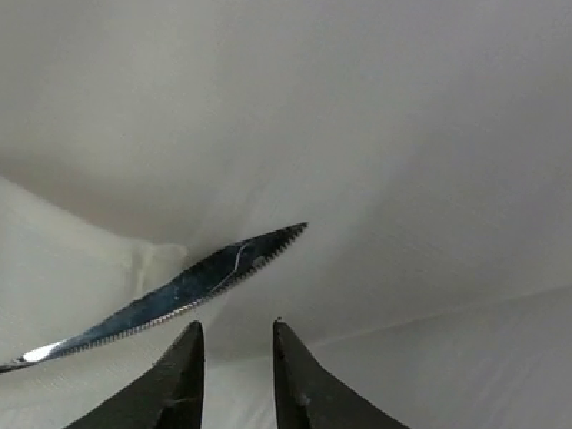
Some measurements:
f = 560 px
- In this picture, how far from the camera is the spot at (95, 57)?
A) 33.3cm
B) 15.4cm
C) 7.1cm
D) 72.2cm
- B)
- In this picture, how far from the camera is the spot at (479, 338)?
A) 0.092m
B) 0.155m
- B)
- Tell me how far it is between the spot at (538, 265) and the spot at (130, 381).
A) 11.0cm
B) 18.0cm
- A)
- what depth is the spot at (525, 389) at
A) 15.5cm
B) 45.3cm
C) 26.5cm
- A)
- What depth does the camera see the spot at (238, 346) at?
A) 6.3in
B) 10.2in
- A)
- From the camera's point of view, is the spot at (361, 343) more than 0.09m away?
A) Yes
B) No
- A)
